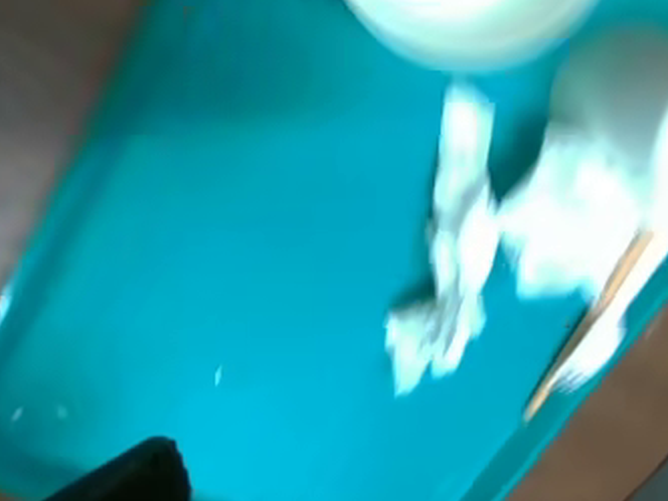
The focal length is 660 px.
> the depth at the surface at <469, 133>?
29.8 cm
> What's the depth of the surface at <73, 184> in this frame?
29.6 cm
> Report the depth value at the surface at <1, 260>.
31.5 cm
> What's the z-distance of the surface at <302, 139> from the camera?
29.9 cm
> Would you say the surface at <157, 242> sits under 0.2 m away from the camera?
No
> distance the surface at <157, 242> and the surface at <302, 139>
8.2 cm
